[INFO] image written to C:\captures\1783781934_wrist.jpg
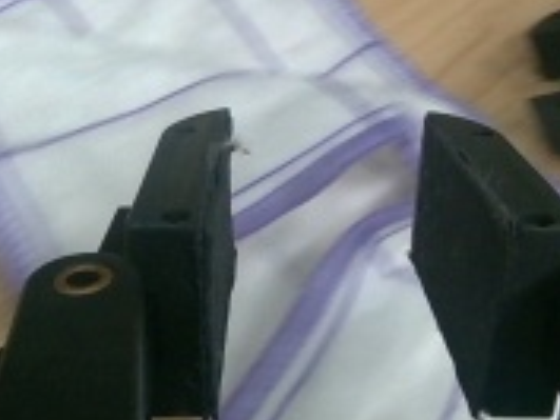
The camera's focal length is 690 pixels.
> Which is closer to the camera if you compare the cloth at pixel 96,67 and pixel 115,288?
pixel 115,288
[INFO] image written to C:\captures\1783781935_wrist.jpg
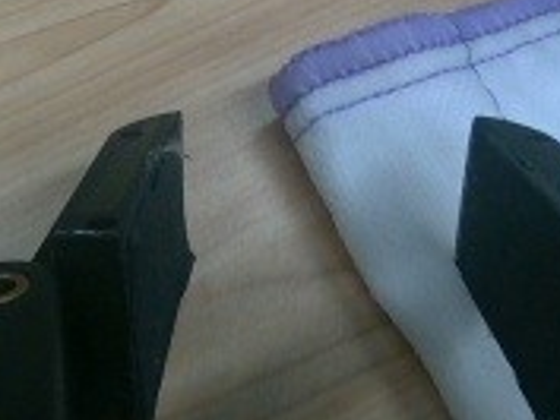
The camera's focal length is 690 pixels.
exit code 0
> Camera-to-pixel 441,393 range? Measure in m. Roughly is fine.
0.11m
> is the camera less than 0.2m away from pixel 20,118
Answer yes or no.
yes
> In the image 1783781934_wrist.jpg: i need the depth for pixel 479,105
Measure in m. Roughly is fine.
0.23m
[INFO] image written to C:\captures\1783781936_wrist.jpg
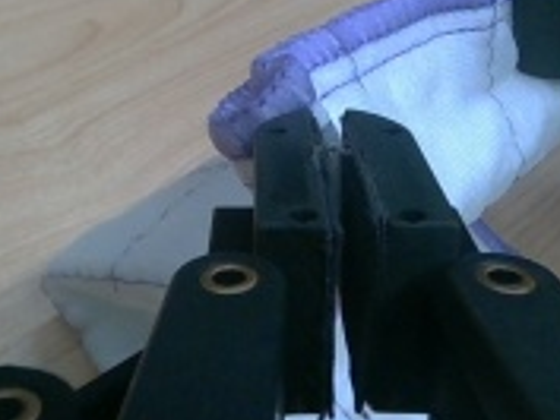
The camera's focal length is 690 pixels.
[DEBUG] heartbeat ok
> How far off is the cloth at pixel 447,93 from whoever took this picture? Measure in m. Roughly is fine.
0.14m
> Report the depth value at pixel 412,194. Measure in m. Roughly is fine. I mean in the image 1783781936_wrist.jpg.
0.08m
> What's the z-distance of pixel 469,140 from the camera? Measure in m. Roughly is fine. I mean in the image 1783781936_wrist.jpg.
0.14m
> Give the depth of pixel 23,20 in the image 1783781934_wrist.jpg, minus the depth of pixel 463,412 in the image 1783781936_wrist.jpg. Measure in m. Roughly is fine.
0.14m
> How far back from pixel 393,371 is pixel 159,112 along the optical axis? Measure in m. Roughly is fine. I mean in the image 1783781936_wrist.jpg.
0.16m
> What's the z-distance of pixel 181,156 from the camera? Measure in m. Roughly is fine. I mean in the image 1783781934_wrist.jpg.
0.09m
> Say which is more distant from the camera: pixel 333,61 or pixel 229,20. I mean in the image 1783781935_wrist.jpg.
pixel 229,20
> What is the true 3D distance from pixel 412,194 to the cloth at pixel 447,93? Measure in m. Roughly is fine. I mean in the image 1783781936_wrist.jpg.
0.07m
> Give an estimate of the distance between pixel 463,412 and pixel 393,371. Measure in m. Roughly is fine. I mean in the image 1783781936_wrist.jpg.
0.01m
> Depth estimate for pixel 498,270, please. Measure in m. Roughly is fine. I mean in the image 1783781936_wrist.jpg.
0.07m
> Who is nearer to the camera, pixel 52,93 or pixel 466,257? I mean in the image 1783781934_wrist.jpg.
pixel 466,257
